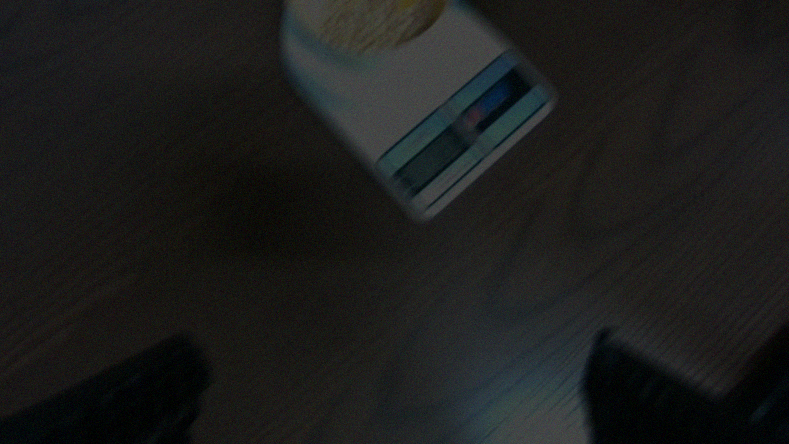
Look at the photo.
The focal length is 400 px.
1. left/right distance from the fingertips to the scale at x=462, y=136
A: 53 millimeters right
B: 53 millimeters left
A
